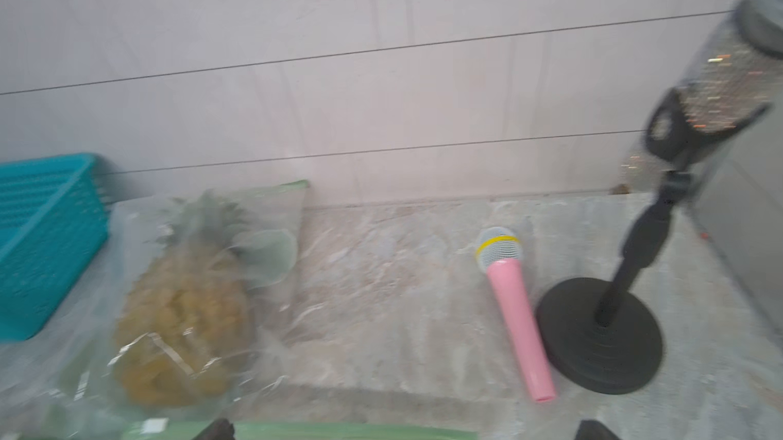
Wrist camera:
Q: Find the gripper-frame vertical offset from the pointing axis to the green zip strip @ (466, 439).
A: Down by 192 millimetres.
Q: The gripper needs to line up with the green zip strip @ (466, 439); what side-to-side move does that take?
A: Right by 52 millimetres.
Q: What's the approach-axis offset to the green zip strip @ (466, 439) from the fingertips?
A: About 135 millimetres.
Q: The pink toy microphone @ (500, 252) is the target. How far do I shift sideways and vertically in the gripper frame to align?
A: Right by 102 millimetres, down by 95 millimetres.
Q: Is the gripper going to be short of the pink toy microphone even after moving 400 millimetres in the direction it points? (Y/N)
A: N.
